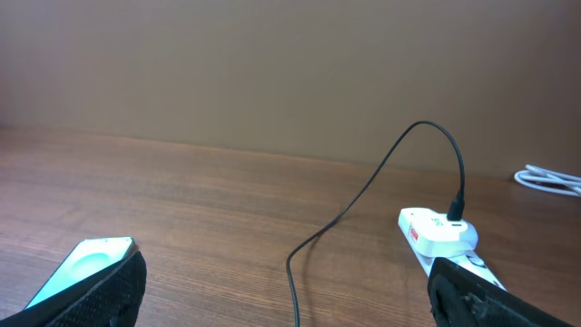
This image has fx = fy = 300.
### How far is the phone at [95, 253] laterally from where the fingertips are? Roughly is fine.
left 229 mm

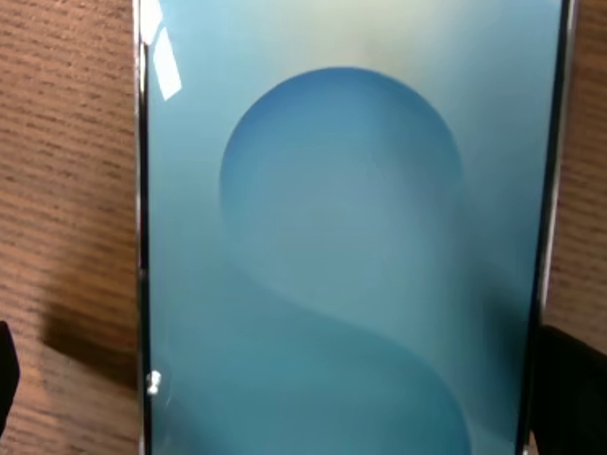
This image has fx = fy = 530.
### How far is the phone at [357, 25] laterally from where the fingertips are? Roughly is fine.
right 14 mm

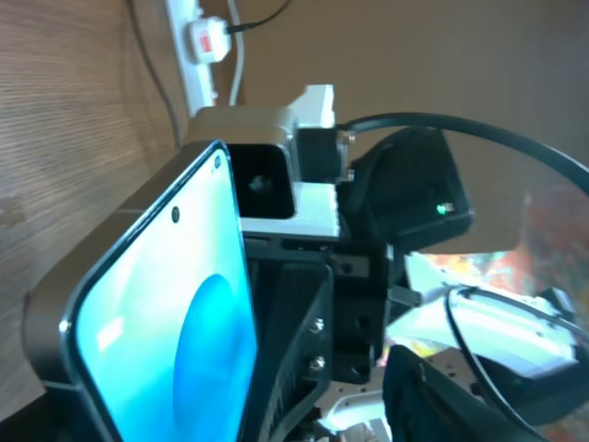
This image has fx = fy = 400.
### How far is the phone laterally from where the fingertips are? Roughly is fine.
left 17 mm

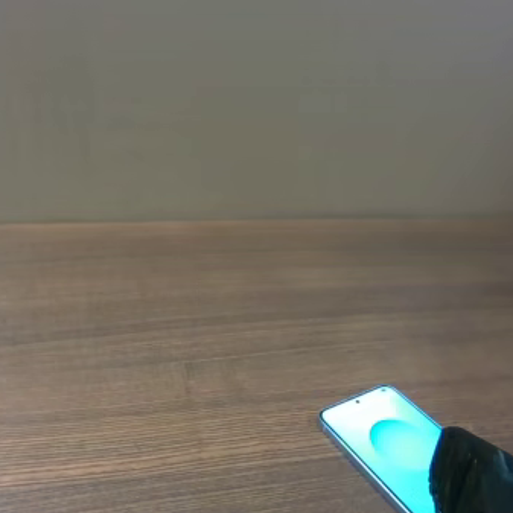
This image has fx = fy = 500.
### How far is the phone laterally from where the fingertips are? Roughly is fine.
right 121 mm

